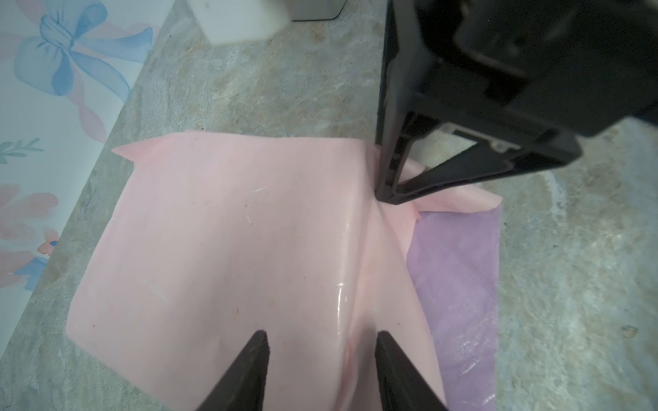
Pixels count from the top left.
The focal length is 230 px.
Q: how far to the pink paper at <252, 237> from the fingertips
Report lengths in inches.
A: About 2.6 inches.
